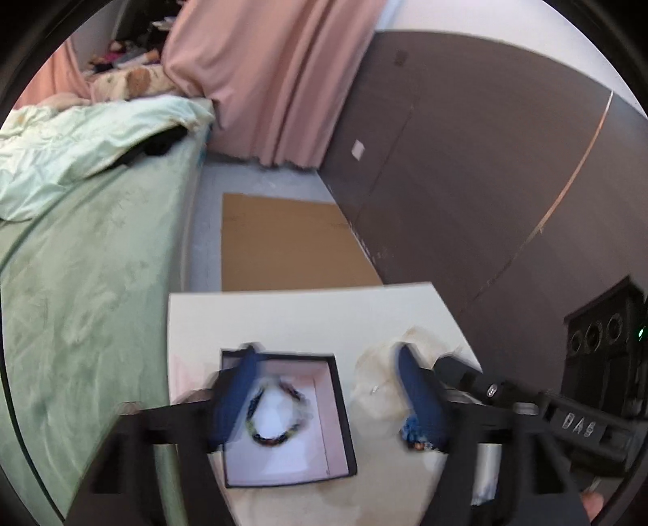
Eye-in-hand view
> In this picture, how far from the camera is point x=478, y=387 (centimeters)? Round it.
around 11 cm
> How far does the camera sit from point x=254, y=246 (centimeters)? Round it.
around 102 cm
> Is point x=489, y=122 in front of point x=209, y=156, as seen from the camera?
yes
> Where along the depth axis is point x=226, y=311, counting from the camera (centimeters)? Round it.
around 28 cm
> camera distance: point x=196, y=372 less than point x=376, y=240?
yes
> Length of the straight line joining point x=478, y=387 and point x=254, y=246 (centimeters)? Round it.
around 101 cm
